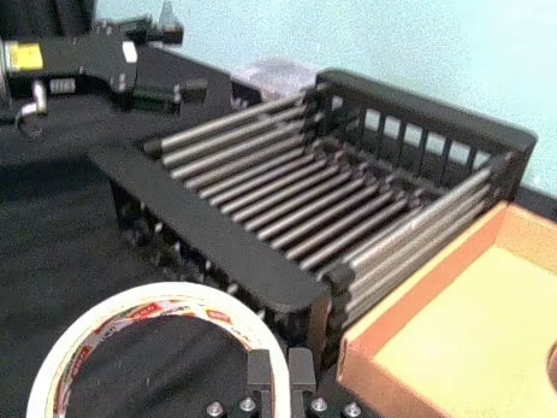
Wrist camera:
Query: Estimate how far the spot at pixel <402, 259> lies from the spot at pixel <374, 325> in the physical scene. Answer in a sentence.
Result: The segment joining the spot at pixel <374, 325> and the spot at pixel <402, 259> has a length of 5 centimeters.
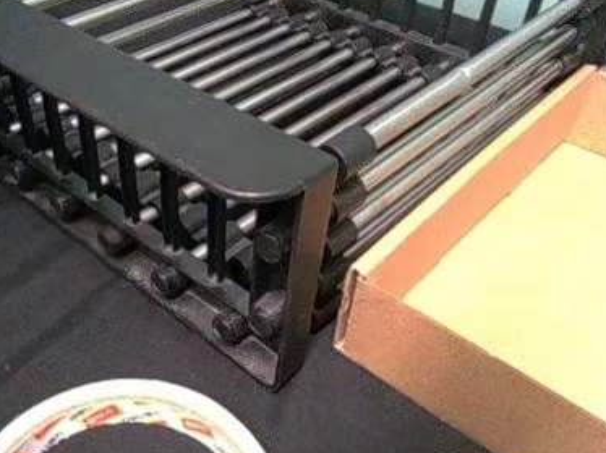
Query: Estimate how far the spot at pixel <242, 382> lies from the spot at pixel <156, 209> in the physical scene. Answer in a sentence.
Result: The segment joining the spot at pixel <156, 209> and the spot at pixel <242, 382> has a length of 8 centimeters.
